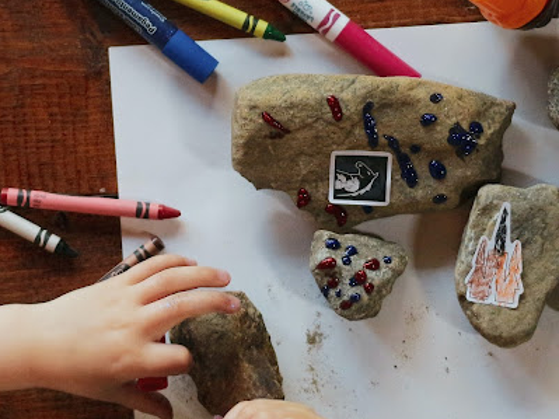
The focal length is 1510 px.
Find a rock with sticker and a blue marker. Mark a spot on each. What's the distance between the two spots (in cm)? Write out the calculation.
Rock with sticker: pixel (366, 145), depth ≈ 72.3 cm
Blue marker: pixel (125, 4), depth ≈ 72.9 cm
Gap in the image plane ≈ 13.5 cm
Depth gap = 72.9 - 72.3 = 0.6 cm
Total distance = √(gap in the image plane² + depth gap²) = √(13.5² + 0.6²) = 13.5 cm
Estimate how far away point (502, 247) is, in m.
0.720
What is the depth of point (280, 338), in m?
0.746
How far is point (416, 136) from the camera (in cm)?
72.2
